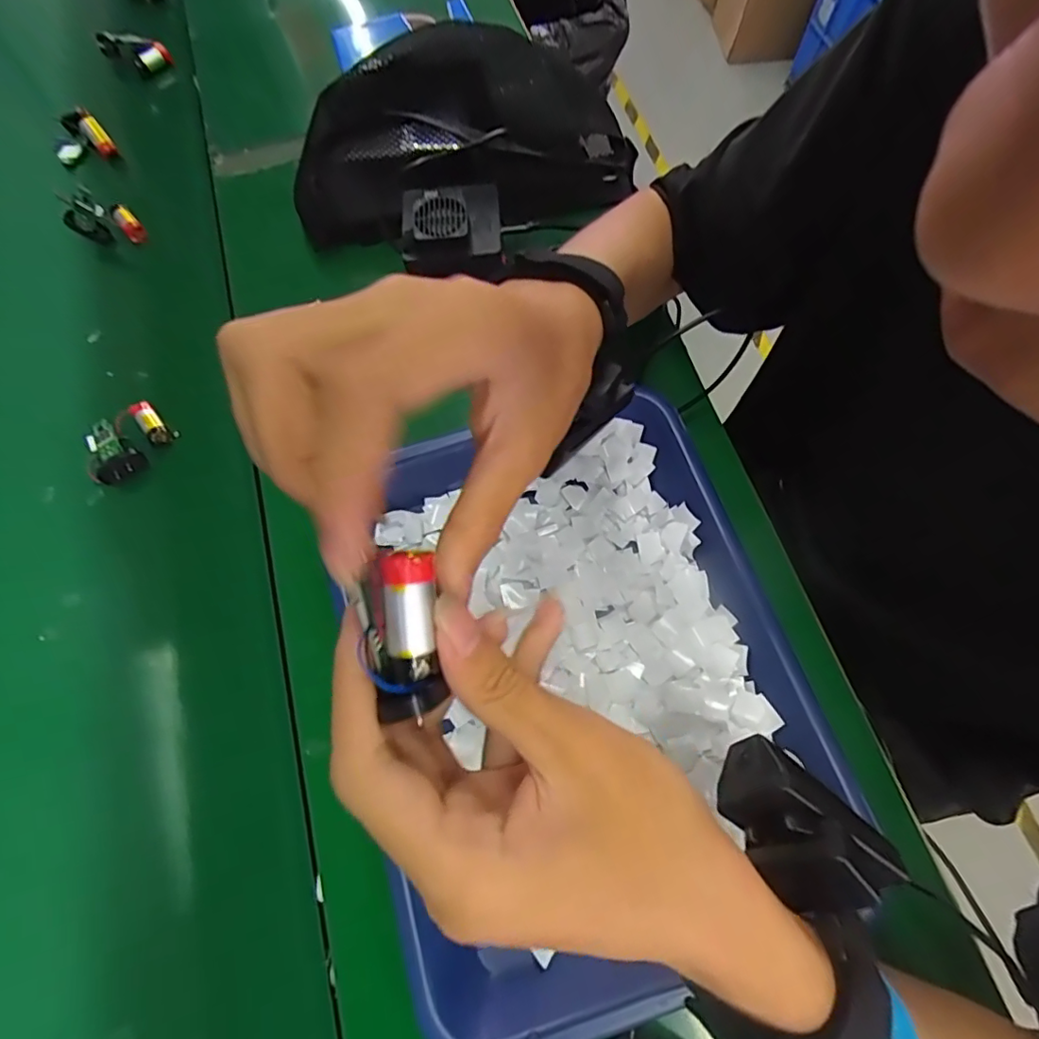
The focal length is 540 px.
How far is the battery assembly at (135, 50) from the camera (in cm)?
53.8
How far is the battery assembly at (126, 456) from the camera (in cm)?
41.2
